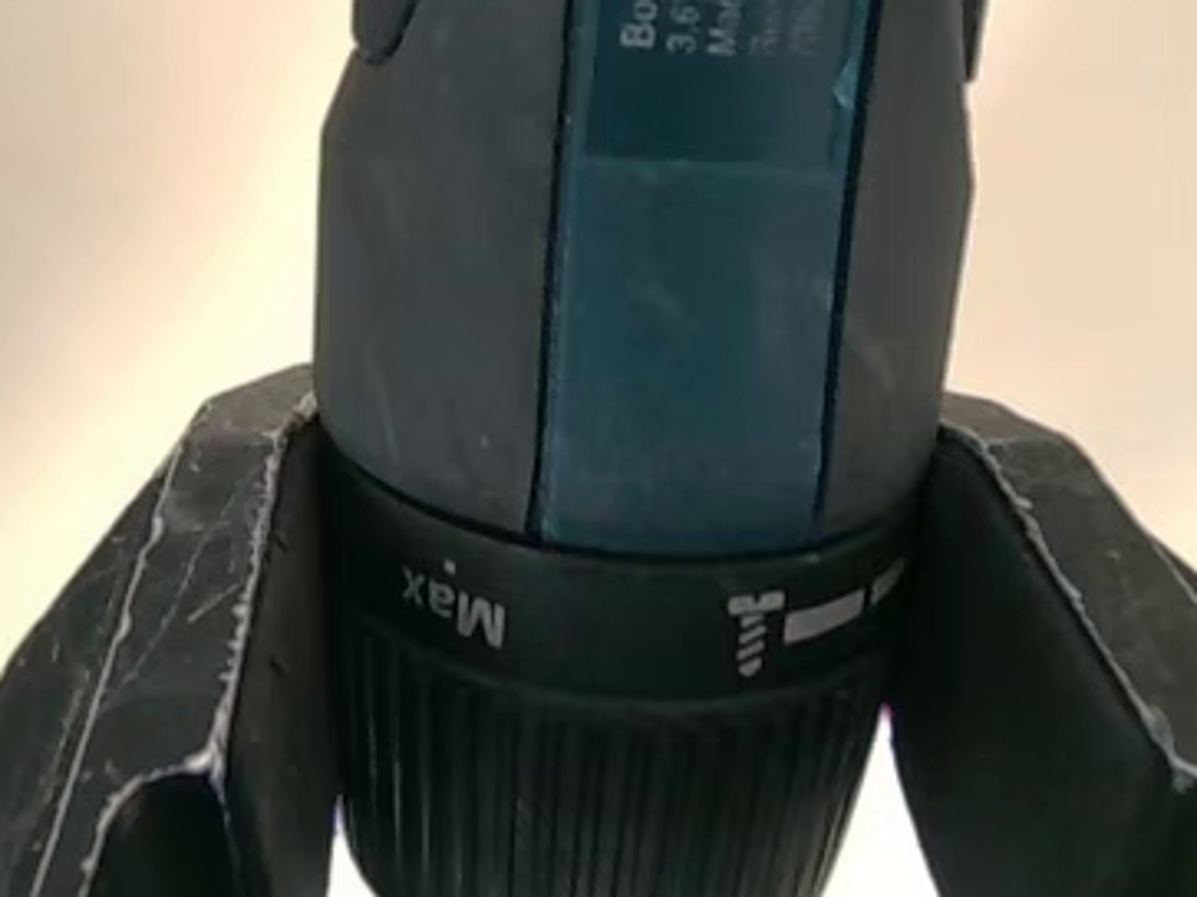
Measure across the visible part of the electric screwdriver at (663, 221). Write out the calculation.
Real size ~ 3.5 cm
Endpoints: (320, 195), (961, 245)
Size in the image = sqrt((961 - 320)**2 + (245 - 195)**2) = 643 px
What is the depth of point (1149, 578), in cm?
6.7
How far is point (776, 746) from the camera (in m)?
0.076
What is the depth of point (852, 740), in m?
0.082
